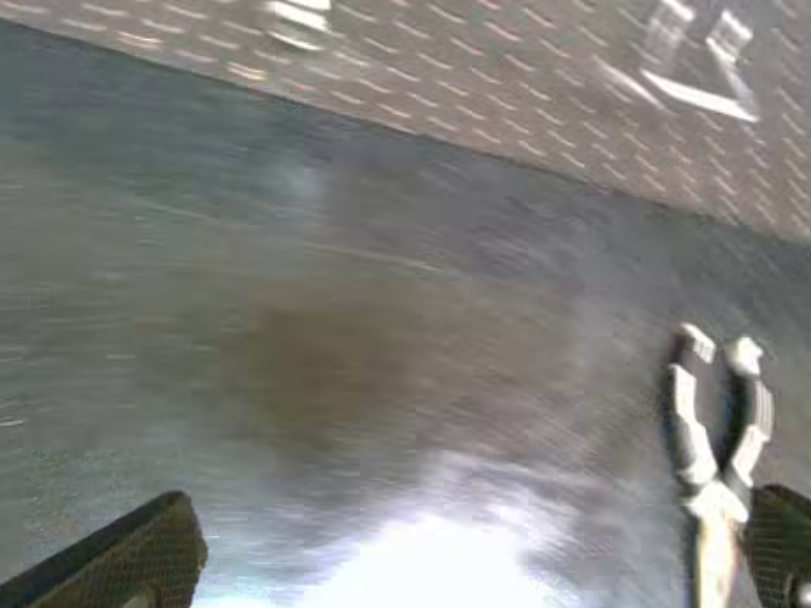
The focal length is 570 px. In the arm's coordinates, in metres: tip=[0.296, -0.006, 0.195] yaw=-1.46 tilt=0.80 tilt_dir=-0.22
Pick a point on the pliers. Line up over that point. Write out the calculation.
Pliers: pixel (720, 491)
Spot straight below the gripper: (358, 493)
Error right in the picture ≈ 0.187 m
Error up in the picture ≈ 0.006 m
Picture right, in the arm's axes = (cos(yaw), sin(yaw)) = (cos(-1.46), sin(-1.46)) = (0.111, -0.994)
Picture up, in the arm's axes = (-sin(yaw), cos(yaw)) = (0.994, 0.111)
Move = error right * picture right + error up * picture up = 0.187 * (0.111, -0.994) + 0.006 * (0.994, 0.111) = (0.027, -0.185) m
Goal = tip + move = (0.296, -0.006) + (0.027, -0.185) = (0.323, -0.191) m
Distance to move = sqrt(0.027^2 + (-0.185)^2) = 0.187 m
Lined up already (within 0.02 m)? 0.187 >= 0.02, so no
